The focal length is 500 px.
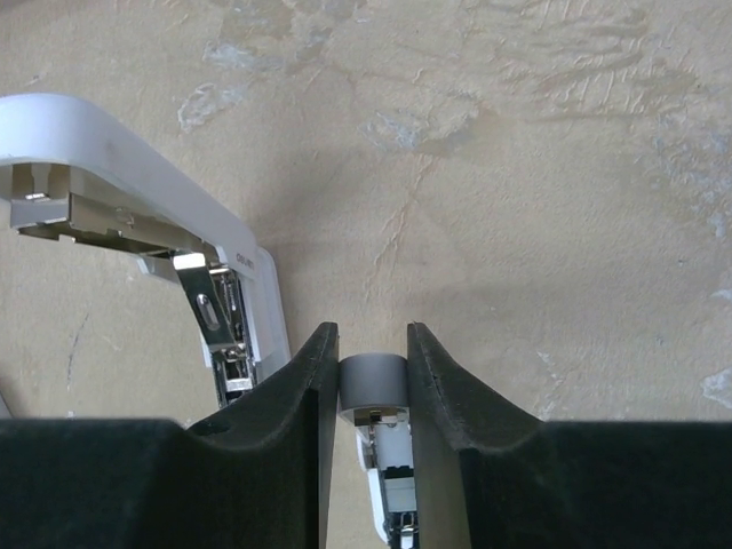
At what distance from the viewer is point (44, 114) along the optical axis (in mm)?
95

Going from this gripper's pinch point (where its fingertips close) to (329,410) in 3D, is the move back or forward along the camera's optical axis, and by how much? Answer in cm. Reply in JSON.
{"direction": "back", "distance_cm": 4.1}

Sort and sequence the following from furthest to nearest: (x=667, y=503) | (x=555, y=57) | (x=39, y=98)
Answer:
1. (x=555, y=57)
2. (x=39, y=98)
3. (x=667, y=503)

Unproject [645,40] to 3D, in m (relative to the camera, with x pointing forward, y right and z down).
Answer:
(0.184, 0.105, -0.088)

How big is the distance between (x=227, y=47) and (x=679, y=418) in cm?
24.0

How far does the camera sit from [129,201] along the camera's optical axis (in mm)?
114

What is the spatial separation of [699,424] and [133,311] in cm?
21.9

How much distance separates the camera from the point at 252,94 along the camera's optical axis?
201 mm

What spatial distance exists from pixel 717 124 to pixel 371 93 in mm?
133

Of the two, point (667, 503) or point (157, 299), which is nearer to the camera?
point (667, 503)

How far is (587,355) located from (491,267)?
0.173 ft

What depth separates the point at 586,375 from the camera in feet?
0.648

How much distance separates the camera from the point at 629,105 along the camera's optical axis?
0.612ft

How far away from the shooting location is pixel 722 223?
187 mm

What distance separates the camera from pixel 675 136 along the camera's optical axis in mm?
186

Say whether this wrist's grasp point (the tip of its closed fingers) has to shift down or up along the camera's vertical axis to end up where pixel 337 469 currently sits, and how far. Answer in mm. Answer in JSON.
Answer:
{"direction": "down", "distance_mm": 66}

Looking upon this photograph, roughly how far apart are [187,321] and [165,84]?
0.322 feet

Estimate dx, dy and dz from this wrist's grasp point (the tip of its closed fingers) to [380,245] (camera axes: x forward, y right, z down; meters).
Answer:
(0.052, 0.004, -0.029)

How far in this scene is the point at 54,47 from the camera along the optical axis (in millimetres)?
208

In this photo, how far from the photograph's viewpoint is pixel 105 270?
0.703 ft

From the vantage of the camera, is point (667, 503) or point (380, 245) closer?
point (667, 503)

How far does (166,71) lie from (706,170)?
0.710ft

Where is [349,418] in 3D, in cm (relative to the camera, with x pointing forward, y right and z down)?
(14.8, -0.5, 4.3)

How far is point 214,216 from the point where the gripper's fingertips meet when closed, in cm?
5.9

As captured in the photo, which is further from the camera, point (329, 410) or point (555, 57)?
point (555, 57)

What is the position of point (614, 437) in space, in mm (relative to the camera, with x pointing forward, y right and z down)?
(33, 17, 11)

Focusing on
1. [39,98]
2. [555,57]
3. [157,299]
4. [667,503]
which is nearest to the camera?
[667,503]
